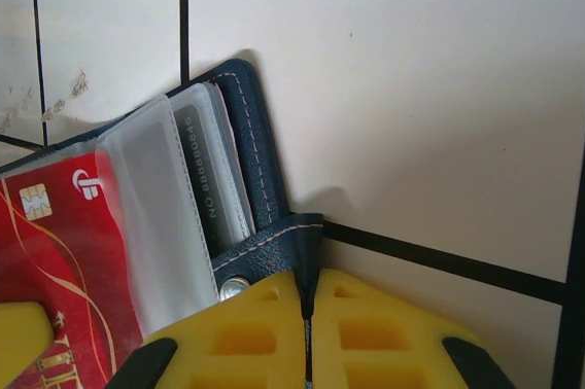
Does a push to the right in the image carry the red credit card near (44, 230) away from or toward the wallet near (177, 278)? Toward
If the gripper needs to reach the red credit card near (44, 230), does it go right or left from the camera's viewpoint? Left
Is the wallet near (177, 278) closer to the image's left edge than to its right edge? Yes
